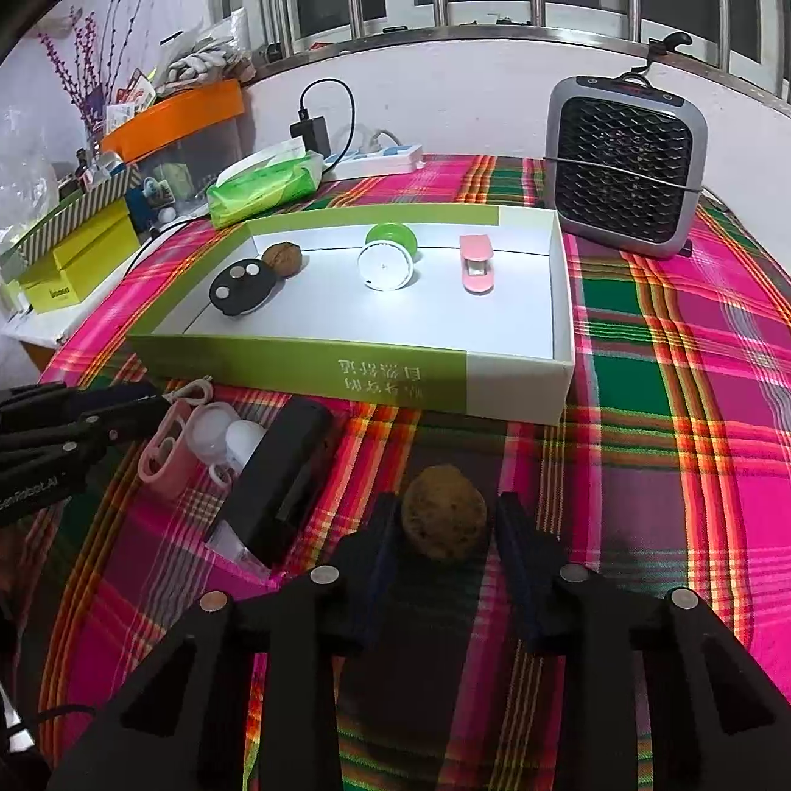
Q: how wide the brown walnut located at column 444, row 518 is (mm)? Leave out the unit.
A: 25
